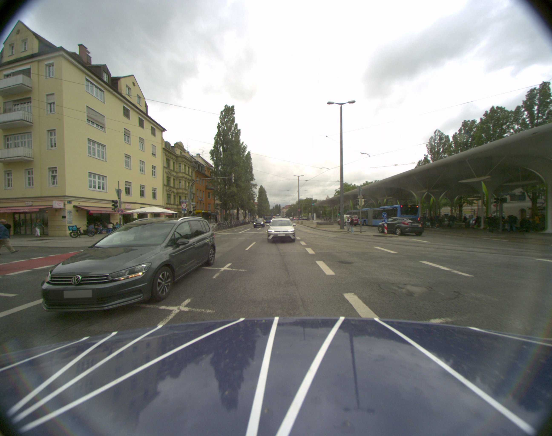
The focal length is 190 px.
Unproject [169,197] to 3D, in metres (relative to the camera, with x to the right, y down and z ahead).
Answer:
(-20.54, -4.32, 37.00)

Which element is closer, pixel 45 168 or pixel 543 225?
pixel 543 225

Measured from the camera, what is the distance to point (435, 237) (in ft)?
53.2

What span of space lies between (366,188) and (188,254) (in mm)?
32201

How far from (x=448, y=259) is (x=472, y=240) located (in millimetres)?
9490

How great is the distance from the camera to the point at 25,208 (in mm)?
18658

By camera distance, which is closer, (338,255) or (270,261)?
(270,261)

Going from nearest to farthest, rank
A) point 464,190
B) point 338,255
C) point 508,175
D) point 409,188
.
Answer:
point 338,255, point 508,175, point 409,188, point 464,190

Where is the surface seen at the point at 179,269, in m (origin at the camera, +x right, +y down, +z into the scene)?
(-2.22, 1.11, 4.39)

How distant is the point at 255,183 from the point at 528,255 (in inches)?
2862

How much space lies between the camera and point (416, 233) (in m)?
14.1

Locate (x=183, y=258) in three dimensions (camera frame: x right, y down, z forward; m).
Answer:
(-2.23, 0.91, 4.62)

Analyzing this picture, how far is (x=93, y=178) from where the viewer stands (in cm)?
2208

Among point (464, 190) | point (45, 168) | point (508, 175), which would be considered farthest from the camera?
point (464, 190)

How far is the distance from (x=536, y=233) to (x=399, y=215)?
11189 mm

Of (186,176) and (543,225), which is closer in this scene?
(543,225)

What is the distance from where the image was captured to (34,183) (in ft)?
65.0

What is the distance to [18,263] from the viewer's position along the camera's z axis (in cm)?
820

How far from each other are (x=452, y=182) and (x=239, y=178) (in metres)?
40.5

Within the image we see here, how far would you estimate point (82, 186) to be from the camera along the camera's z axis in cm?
2020

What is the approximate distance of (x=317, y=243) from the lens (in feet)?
42.2

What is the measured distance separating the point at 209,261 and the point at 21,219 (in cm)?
2866

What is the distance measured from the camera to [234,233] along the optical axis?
2208cm
